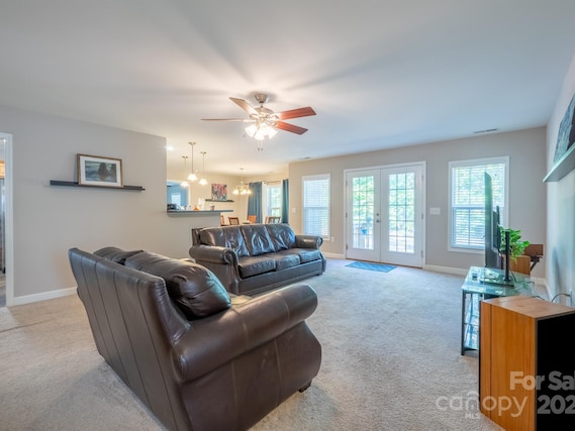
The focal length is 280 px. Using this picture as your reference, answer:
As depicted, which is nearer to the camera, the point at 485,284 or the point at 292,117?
the point at 485,284

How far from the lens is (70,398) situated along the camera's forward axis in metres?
1.72

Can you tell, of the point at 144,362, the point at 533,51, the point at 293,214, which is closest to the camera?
the point at 144,362

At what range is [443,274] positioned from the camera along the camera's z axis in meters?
4.81

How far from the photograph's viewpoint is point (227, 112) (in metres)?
3.49

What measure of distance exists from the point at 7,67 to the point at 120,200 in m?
2.11

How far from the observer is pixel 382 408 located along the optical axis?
1579 millimetres

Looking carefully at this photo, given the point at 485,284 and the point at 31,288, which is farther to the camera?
the point at 31,288

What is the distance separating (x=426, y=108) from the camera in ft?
11.1

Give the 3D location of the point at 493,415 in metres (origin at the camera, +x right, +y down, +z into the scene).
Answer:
(1.11, 1.08, 1.47)

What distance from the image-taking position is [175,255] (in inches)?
192

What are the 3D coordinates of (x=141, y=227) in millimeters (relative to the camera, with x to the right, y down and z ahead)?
(-2336, 193, 4471)

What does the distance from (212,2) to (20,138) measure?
3.35 m

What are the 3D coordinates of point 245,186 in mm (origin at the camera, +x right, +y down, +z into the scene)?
(-1537, -1074, 10093)

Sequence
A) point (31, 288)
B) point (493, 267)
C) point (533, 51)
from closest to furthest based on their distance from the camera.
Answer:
1. point (533, 51)
2. point (493, 267)
3. point (31, 288)

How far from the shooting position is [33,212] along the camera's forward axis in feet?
11.6

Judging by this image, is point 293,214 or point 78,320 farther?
point 293,214

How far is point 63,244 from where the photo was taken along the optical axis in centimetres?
373

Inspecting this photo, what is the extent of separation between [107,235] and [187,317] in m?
3.59

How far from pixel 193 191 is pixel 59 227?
17.1ft

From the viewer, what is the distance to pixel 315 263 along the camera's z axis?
15.0 ft

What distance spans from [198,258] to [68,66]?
2.49 meters

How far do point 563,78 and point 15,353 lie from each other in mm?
5379
